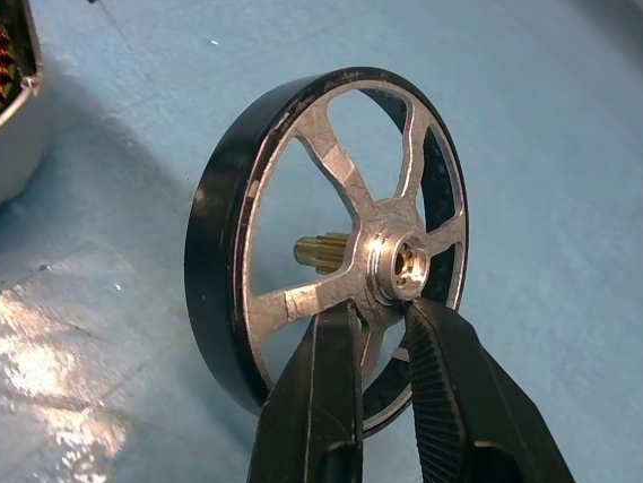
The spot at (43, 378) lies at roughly 12.5 cm from the camera.
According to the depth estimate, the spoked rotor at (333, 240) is 11.2 cm from the camera.
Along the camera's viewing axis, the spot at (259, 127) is 8.7 cm out.
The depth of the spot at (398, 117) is 11.6 cm.
